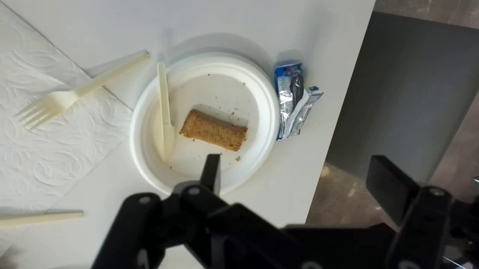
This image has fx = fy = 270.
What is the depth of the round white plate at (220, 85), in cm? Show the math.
Real span ≈ 21.3 cm
Edge pixels: (131, 124), (278, 122)
Apparent span = √((278 - 131)² + (124 - 122)²) = 147 px
Distance = focal length × real span / apparent span = 270 × 21.3 / 147 = 39.1 cm
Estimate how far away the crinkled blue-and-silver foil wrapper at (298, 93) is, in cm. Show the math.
Real span ≈ 10.9 cm
Edge pixels: (298, 63), (300, 131)
Apparent span = √((300 - 298)² + (131 - 63)²) = 68 px
Distance = focal length × real span / apparent span = 270 × 10.9 / 68 = 43.3 cm
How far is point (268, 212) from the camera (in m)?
0.542
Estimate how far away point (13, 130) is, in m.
0.297
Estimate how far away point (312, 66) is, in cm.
43.7
